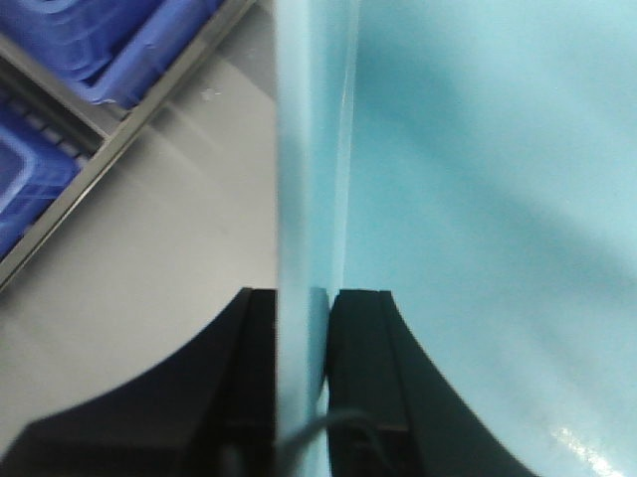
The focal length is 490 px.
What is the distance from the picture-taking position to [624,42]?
186 millimetres

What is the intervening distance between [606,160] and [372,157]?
8.8 centimetres

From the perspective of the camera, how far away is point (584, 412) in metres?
0.189

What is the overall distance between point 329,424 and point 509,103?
0.149 metres

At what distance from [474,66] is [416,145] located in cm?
3.6

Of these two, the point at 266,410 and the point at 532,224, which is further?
the point at 532,224

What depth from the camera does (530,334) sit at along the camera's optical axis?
0.191 metres

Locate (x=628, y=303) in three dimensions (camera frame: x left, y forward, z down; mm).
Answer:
(-120, 184, 33)

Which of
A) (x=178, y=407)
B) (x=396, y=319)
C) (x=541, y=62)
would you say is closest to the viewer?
(x=178, y=407)

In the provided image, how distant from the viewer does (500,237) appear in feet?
0.616

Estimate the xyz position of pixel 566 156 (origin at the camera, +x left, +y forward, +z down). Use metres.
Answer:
(-0.098, 0.187, -0.023)

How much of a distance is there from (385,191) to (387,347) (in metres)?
0.110

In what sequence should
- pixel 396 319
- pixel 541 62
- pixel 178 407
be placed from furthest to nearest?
pixel 541 62, pixel 396 319, pixel 178 407

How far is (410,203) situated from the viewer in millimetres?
190

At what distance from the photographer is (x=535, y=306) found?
0.620ft

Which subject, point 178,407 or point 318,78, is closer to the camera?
point 178,407

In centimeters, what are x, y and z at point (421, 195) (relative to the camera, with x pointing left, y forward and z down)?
(-4.4, 19.0, -0.8)

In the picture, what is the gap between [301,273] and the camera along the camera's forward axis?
0.088 meters

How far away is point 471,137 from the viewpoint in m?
0.186

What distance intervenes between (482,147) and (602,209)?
51 mm

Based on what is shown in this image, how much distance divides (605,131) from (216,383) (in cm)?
18.1

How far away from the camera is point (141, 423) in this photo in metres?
0.061

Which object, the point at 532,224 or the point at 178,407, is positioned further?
the point at 532,224
